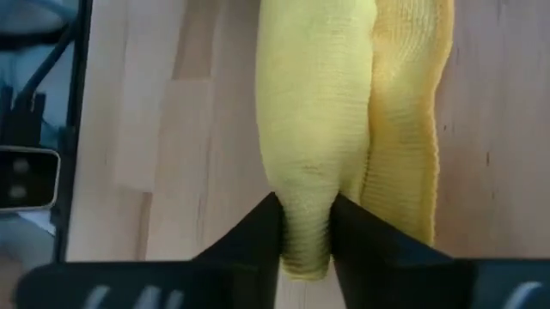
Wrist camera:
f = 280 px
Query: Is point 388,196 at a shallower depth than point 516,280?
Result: nope
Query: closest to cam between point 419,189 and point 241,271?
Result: point 241,271
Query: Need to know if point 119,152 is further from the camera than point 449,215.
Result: yep
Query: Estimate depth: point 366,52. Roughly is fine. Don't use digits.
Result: ten centimetres
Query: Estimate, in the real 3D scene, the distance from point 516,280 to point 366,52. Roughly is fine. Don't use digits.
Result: nine centimetres
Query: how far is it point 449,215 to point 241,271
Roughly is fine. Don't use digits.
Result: nine centimetres
